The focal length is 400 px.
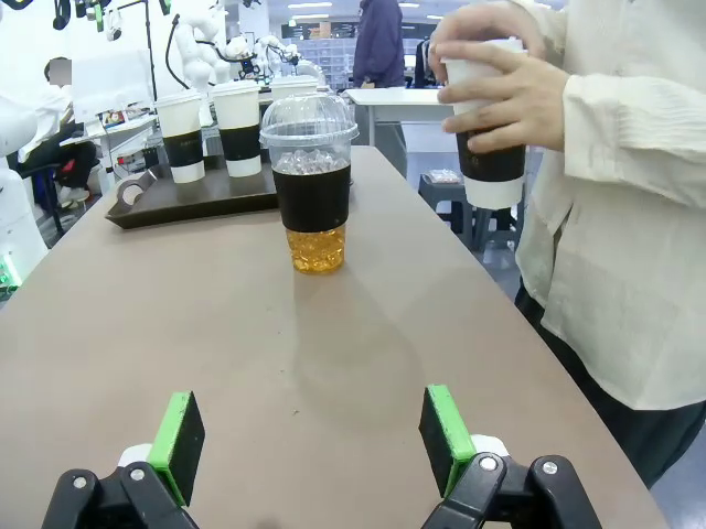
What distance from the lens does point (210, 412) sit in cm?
25.7

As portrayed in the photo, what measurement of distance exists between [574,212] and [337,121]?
254mm

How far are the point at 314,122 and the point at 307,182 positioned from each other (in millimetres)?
54

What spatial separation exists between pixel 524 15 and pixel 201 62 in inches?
89.75

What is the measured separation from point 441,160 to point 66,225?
3606 mm

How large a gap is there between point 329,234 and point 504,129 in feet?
0.626

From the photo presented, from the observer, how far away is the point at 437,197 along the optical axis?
207.6 cm

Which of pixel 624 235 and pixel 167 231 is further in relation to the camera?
pixel 167 231

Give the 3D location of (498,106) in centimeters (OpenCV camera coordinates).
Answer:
(11.8, -13.7, 29.3)

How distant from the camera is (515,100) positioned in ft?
0.936

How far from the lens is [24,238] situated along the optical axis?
64.7cm

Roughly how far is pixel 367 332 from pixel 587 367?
25.6cm

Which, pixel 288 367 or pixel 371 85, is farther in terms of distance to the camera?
pixel 371 85

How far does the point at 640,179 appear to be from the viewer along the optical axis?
24.3 centimetres

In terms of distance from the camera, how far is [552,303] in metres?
0.421

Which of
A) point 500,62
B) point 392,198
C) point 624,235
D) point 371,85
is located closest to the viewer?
point 500,62

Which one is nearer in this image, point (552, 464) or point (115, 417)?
point (552, 464)

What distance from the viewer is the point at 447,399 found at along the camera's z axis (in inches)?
4.53

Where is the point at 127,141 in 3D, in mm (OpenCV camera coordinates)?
(-1547, -905, 2328)

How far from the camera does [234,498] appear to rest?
7.89 inches

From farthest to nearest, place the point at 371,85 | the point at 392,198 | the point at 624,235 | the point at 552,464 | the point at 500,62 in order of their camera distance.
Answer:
the point at 371,85 > the point at 392,198 > the point at 624,235 > the point at 500,62 > the point at 552,464

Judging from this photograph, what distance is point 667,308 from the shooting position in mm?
276

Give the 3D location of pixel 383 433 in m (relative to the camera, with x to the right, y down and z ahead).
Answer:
(0.019, 0.102, 0.242)
